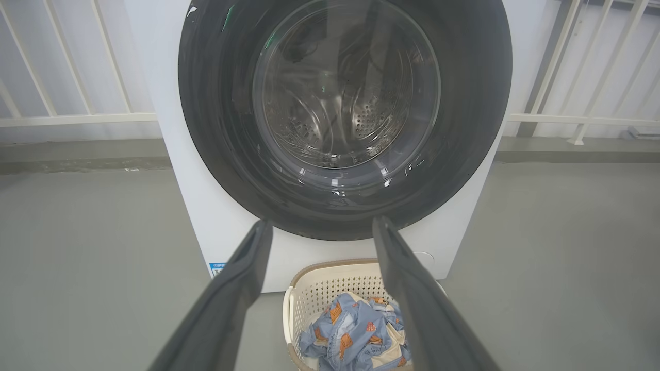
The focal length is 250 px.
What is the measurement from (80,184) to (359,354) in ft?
4.329

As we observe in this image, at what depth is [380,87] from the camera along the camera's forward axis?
435 millimetres

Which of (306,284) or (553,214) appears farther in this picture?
(553,214)

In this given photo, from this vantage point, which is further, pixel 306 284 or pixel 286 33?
pixel 306 284

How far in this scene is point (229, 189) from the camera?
0.425 metres

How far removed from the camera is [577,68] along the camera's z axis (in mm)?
1207

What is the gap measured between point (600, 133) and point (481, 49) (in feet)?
5.614

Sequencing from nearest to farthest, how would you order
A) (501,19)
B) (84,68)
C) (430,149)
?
(501,19) → (430,149) → (84,68)

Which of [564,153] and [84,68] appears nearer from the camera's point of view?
[84,68]

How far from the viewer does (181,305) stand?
593mm

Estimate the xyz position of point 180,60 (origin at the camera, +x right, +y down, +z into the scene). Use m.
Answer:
(-0.195, -0.158, 0.328)

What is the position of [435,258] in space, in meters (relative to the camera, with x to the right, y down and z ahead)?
(0.256, 0.188, 0.609)

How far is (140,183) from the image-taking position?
108.8 centimetres

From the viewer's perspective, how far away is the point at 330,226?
0.474 metres

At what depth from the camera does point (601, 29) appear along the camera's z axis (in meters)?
1.081

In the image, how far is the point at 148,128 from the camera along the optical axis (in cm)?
126.2

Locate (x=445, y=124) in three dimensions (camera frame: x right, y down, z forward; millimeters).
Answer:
(189, -91, 411)

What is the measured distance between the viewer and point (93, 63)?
3.354ft

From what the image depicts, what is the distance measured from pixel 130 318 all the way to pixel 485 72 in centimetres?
84.9

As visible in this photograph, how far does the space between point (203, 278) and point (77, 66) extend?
1105 millimetres

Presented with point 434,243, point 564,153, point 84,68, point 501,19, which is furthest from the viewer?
point 564,153

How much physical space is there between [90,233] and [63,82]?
2.465 ft

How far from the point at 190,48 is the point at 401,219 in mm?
424
